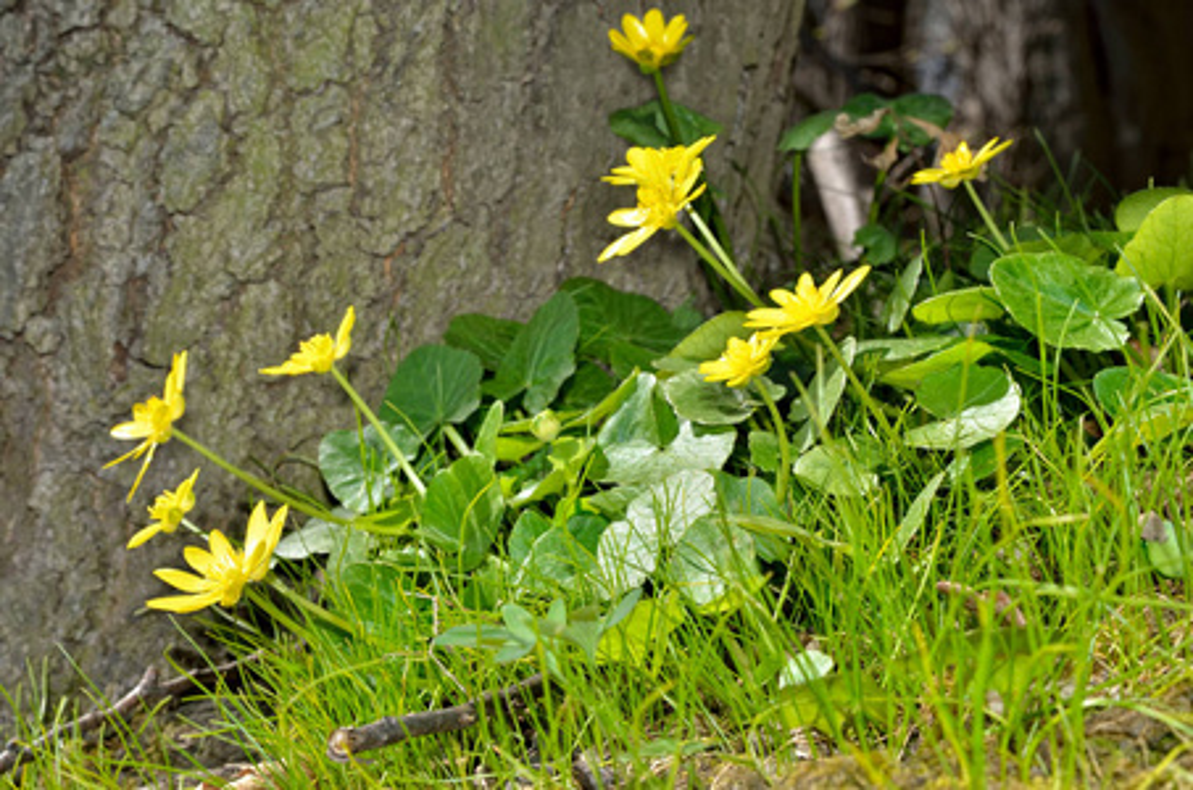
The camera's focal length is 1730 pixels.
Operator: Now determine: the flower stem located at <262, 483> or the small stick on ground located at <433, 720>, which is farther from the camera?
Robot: The flower stem.
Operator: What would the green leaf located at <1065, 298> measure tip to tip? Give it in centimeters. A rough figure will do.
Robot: 4 cm.
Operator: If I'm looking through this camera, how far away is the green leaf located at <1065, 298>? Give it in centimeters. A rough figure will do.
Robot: 44 cm.
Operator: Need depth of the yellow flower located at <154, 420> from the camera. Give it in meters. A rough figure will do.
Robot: 0.43 m.
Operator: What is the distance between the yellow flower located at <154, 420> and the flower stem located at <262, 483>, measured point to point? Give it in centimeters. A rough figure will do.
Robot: 4 cm.
